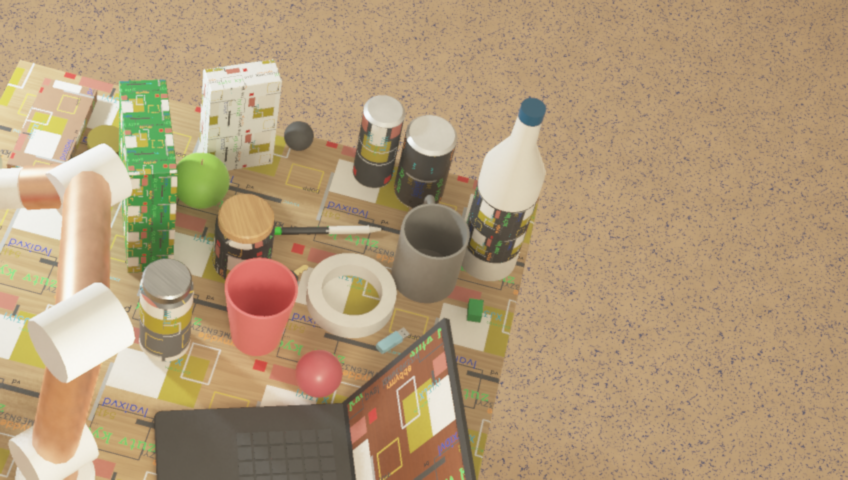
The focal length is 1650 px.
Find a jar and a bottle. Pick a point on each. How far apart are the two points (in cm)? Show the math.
Jar: at (165, 309), depth ≈ 187.1 cm
Bottle: at (506, 197), depth ≈ 196.6 cm
Gap in the image plane ≈ 41.3 cm
Depth gap = 196.6 - 187.1 = 9.5 cm
Distance = sqrt(gap in the image plane^2 + depth gap^2) = sqrt(41.3^2 + 9.5^2) = 42.4 cm
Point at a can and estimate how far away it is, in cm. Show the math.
Pixel: (425, 160)
Edges: (400, 156), (449, 168)
Size in pixels = sqrt((449 - 400)^2 + (168 - 156)^2) = 50 px
Physical size ≈ 6.4 cm
Depth = focal length * physical size / size in pixels = 1650 * 6.4 / 50 = 211.2 cm
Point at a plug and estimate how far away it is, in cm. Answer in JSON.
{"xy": [392, 340], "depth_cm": 202.2}
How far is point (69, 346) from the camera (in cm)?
146.0
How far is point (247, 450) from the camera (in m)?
1.90
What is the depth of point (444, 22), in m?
3.62
